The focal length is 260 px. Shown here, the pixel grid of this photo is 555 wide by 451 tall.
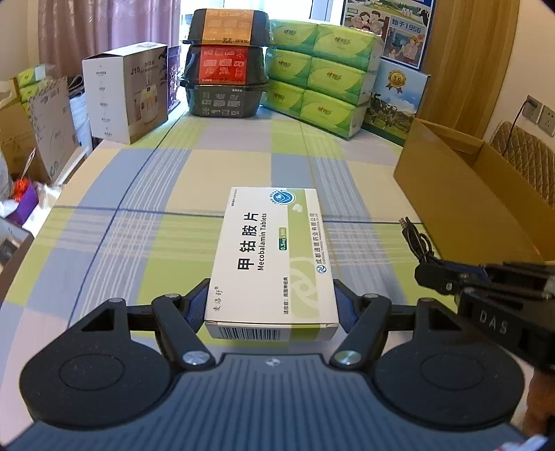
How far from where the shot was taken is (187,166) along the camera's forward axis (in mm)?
410

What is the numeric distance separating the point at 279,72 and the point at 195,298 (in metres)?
0.61

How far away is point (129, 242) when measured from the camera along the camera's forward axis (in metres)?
0.28

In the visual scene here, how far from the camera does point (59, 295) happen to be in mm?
207

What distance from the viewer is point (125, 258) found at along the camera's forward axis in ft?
0.86

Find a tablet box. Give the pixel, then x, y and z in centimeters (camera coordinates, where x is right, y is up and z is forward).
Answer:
(274,257), at (0.1, -2.1, 15.3)

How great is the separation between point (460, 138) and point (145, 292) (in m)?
0.58

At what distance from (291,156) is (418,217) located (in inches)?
9.93

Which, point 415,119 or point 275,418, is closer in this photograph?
point 275,418

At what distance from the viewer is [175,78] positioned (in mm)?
526

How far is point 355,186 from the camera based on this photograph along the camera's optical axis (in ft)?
1.40

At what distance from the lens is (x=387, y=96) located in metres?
0.55

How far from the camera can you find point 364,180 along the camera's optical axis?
44.4 cm

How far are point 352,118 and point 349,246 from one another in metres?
0.33

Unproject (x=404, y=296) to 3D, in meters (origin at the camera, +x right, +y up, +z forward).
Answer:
(0.158, -0.089, 0.271)

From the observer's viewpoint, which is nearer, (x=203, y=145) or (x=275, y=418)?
(x=275, y=418)

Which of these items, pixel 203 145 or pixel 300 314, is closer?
pixel 300 314

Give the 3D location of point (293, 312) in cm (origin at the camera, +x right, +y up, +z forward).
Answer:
(1.1, -4.6, 12.6)
